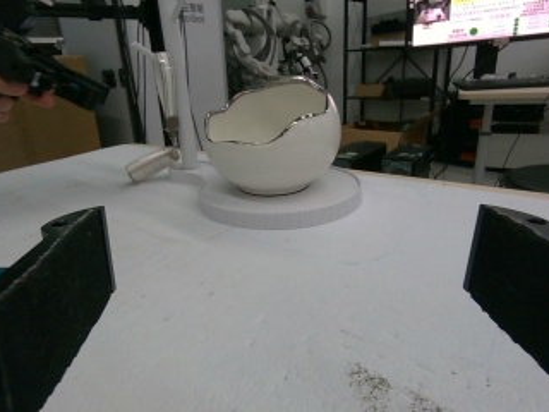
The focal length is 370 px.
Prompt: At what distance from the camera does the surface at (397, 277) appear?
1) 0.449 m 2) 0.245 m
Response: 2) 0.245 m

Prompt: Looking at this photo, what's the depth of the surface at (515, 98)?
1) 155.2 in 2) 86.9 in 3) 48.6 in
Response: 3) 48.6 in

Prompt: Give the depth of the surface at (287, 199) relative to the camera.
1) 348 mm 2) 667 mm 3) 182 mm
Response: 1) 348 mm

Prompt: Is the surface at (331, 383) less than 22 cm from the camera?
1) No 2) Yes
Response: 2) Yes

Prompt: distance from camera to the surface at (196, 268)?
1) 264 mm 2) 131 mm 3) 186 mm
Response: 1) 264 mm

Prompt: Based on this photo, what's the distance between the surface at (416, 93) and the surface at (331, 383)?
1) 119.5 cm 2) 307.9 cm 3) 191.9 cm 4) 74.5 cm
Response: 2) 307.9 cm

